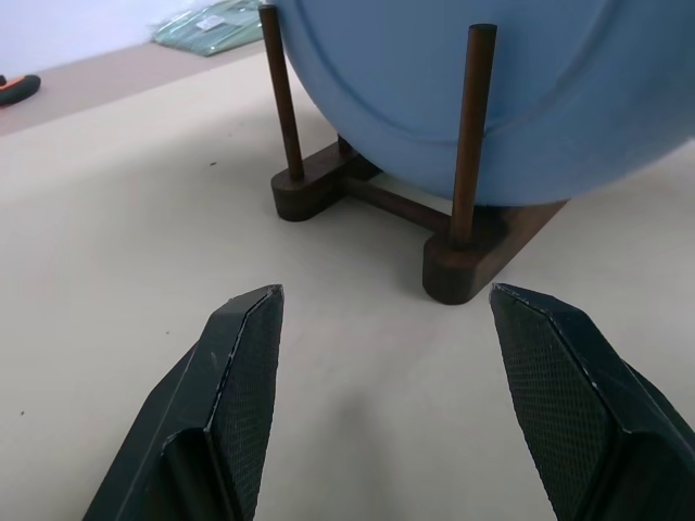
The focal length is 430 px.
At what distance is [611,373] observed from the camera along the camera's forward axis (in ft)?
0.213

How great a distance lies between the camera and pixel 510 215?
0.590 feet

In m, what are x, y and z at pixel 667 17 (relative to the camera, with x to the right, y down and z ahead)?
(0.074, -0.057, 0.099)

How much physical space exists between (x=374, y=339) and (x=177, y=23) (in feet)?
1.905

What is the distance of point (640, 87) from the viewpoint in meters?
0.110

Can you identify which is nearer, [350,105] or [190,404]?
[190,404]

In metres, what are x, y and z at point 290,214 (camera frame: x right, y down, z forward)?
(-0.029, -0.025, 0.218)

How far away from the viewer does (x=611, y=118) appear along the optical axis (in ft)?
0.388

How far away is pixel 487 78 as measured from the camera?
0.122m

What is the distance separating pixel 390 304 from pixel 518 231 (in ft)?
0.208

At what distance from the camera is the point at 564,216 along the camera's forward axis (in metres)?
0.209

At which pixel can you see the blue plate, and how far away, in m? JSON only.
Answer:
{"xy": [402, 92], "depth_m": 0.155}

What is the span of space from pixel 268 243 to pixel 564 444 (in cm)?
16.0

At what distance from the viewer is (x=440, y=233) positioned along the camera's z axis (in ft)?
0.565

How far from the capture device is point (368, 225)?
214mm

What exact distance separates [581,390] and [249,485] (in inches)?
2.19

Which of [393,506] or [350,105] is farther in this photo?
[350,105]

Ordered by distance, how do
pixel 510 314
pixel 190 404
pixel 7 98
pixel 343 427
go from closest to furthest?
pixel 190 404 → pixel 510 314 → pixel 343 427 → pixel 7 98
